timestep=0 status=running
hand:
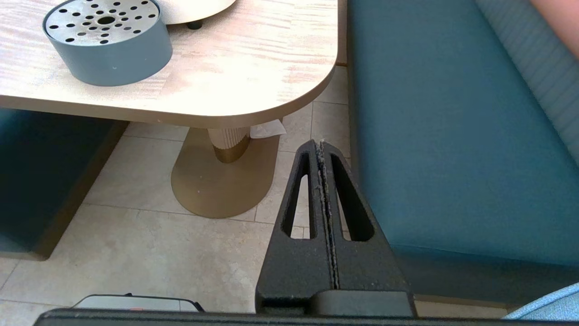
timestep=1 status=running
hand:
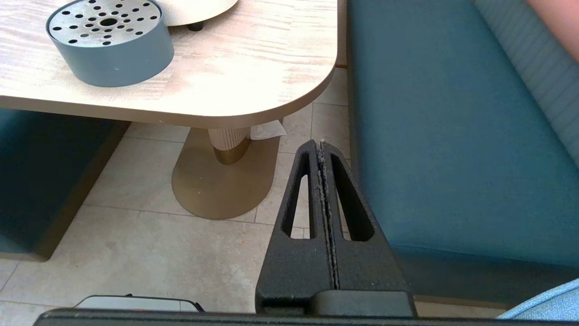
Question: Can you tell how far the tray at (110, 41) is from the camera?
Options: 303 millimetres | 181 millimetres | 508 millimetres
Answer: 303 millimetres

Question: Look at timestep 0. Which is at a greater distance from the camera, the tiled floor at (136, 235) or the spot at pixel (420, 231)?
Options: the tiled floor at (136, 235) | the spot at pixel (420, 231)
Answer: the tiled floor at (136, 235)

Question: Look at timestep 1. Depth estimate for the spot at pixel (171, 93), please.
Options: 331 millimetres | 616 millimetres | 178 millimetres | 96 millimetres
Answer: 331 millimetres

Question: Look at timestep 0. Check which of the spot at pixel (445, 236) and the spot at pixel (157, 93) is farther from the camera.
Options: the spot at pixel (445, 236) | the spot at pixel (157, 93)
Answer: the spot at pixel (445, 236)

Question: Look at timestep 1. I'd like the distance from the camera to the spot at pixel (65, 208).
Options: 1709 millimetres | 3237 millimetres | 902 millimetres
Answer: 902 millimetres

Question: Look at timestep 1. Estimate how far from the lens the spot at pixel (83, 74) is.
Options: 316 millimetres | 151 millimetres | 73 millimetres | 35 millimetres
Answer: 316 millimetres

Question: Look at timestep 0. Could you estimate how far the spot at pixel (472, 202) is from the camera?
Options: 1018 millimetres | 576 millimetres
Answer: 576 millimetres

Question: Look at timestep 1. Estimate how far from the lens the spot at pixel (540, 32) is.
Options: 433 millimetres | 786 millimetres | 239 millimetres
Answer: 786 millimetres

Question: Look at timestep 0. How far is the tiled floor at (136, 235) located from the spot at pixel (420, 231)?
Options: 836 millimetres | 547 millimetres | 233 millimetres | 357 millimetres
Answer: 836 millimetres

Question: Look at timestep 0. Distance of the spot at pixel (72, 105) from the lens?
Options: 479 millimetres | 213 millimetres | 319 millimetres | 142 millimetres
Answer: 319 millimetres

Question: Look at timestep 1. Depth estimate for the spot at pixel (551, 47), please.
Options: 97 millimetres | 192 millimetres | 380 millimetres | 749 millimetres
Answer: 749 millimetres

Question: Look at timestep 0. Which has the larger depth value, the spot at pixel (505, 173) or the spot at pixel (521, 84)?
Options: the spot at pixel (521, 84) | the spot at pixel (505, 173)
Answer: the spot at pixel (521, 84)

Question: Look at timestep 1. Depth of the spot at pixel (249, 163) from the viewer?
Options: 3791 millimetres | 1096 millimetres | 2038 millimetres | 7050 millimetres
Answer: 1096 millimetres

